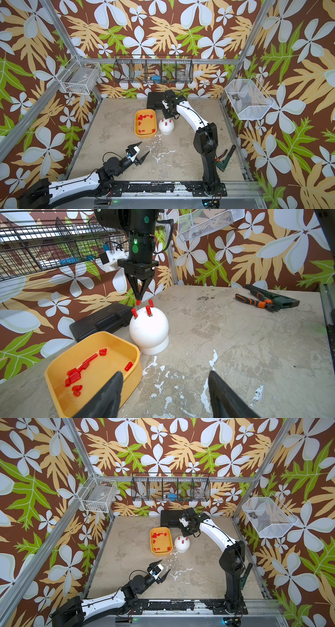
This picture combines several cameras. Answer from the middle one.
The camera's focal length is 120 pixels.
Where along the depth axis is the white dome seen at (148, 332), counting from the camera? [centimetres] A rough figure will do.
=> around 30 centimetres
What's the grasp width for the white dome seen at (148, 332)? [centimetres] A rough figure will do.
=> around 11 centimetres
